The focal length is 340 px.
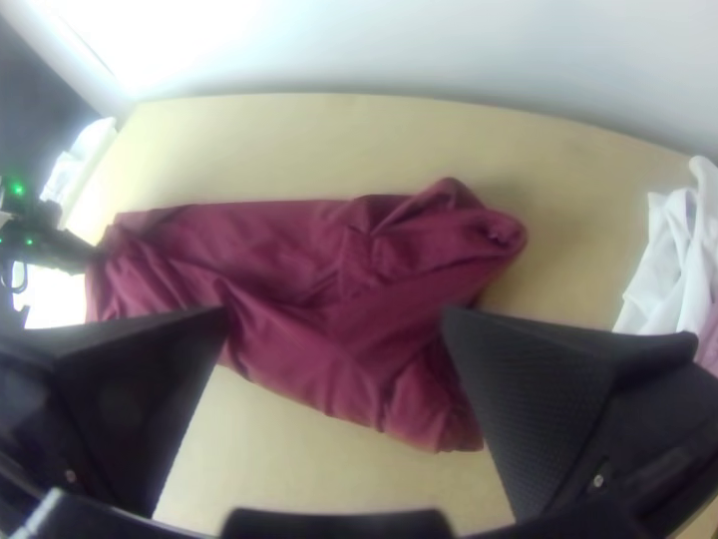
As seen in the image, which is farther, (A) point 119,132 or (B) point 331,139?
(A) point 119,132

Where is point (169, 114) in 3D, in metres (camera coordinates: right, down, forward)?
(-0.387, -0.308, 0.567)

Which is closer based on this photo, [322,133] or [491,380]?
[491,380]

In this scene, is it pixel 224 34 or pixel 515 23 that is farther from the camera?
pixel 224 34

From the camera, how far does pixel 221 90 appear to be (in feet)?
2.309

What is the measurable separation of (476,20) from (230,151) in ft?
1.291

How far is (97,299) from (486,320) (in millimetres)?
534

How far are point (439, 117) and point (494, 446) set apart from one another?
37.0cm

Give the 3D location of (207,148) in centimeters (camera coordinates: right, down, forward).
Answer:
(-23.6, -18.5, 47.4)

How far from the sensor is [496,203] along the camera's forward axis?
1.026 ft

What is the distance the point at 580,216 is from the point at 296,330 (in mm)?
293

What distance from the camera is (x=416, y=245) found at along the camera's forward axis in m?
0.281

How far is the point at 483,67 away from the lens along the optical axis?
1.349 ft

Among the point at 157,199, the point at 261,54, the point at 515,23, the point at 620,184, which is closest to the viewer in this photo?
the point at 620,184

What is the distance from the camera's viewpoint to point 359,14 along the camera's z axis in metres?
0.398

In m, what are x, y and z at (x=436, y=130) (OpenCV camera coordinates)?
(0.090, -0.157, 0.362)

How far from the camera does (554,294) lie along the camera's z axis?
268mm

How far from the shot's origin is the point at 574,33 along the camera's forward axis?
0.289 meters

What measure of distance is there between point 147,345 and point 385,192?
31.6 cm

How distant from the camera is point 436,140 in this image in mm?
358

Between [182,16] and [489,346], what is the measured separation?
30.02 inches

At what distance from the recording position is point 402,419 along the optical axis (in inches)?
9.06

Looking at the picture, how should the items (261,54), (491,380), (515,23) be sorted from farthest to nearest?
(261,54) > (515,23) > (491,380)
